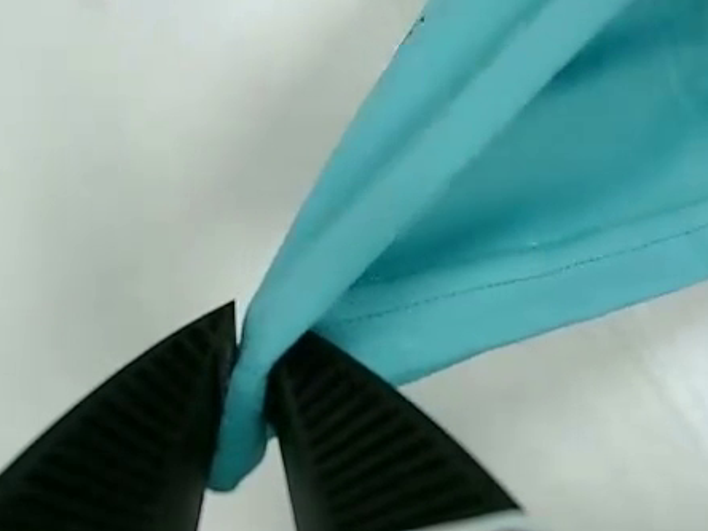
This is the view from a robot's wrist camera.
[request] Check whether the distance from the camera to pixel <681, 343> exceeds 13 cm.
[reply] yes
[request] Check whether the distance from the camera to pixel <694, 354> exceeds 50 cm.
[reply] no
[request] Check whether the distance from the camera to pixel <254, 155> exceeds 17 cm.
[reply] yes
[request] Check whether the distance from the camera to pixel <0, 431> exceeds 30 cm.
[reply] yes
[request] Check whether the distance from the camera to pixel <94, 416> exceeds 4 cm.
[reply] yes
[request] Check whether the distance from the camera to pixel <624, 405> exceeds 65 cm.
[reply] no
